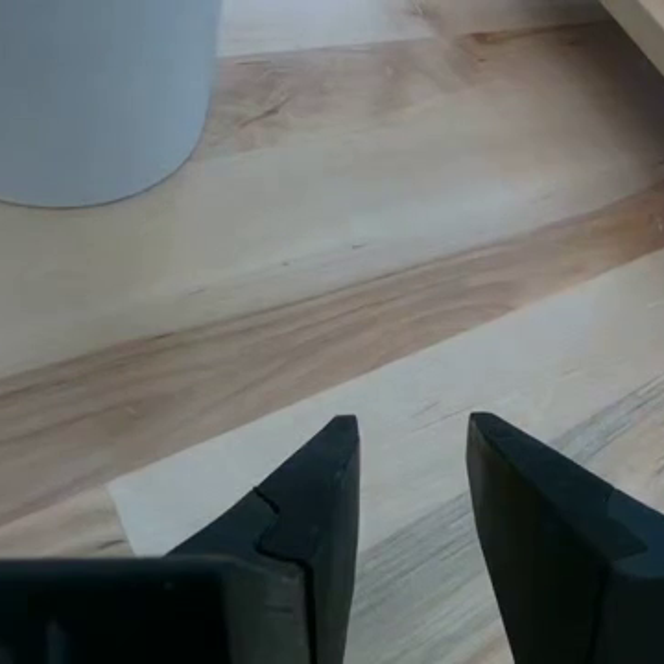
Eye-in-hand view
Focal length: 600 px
### Robot, how far are your fingertips from the white pot at (43,93)? (in metres)
approx. 0.109 meters

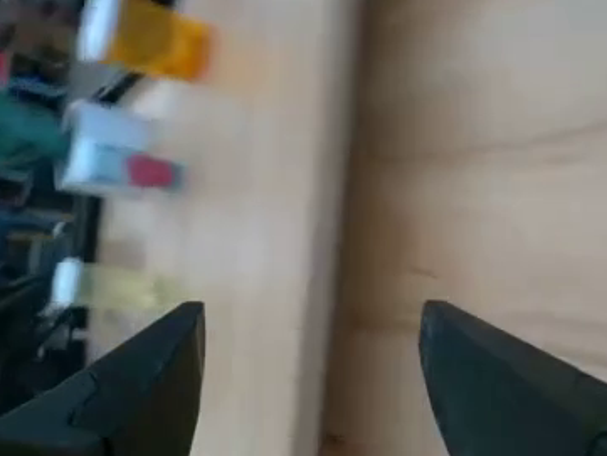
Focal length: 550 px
### Robot, how far are your fingertips from the white cap at (100,15)? (in metres)
approx. 0.291 meters

